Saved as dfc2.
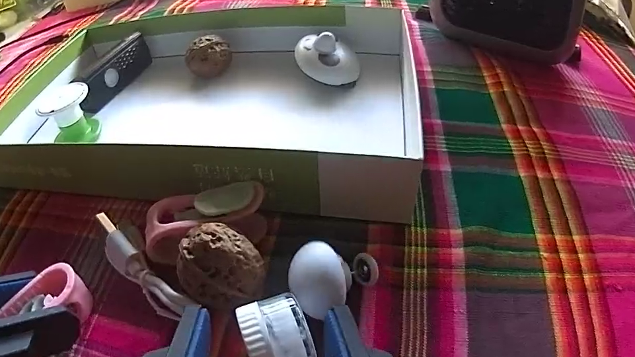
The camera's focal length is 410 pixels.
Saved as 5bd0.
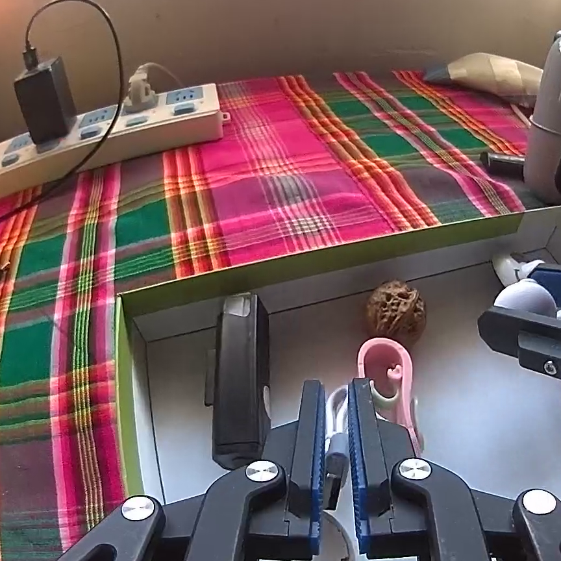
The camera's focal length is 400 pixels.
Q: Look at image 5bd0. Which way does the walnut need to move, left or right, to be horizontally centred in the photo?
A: Left.
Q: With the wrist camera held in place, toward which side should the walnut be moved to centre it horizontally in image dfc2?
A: Right.
